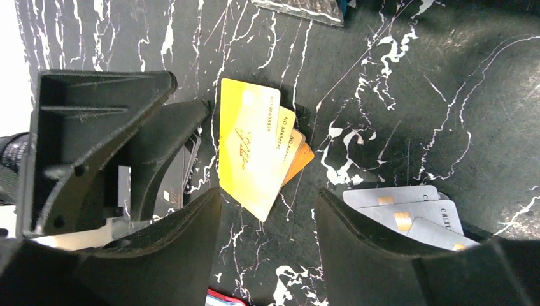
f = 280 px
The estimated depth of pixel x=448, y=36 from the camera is 132 mm.
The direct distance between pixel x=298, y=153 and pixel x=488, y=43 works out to 116 mm.
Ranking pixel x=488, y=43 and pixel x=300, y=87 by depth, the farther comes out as pixel x=300, y=87.
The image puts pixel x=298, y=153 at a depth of 192 mm.
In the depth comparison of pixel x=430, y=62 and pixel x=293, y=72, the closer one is pixel x=430, y=62.
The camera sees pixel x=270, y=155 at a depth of 203 mm.
